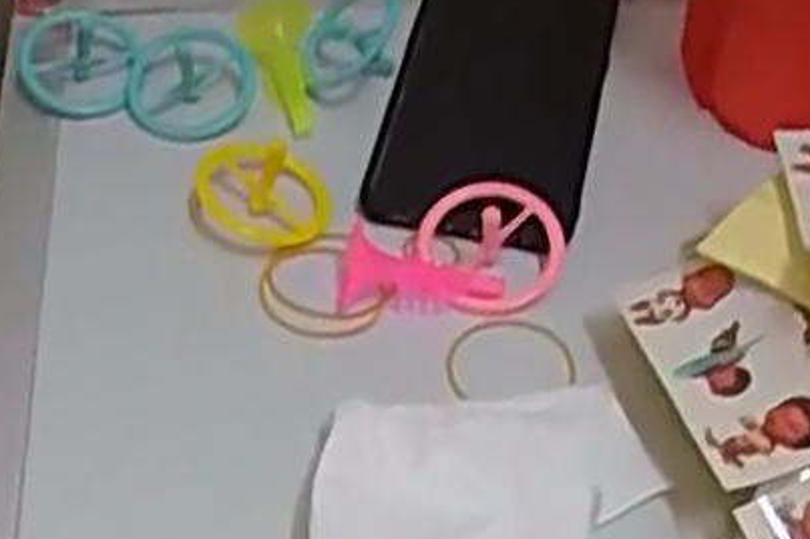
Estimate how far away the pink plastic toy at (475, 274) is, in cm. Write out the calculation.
Endpoints: (344, 248), (565, 251)
Actual span ~ 7.6 cm
Span in the image = sqrt((565 - 344)**2 + (251 - 248)**2) = 221 px
Focal length ~ 1430 px
Depth = focal length * actual span / span in the image = 1430 * 7.6 / 221 = 49.2 cm
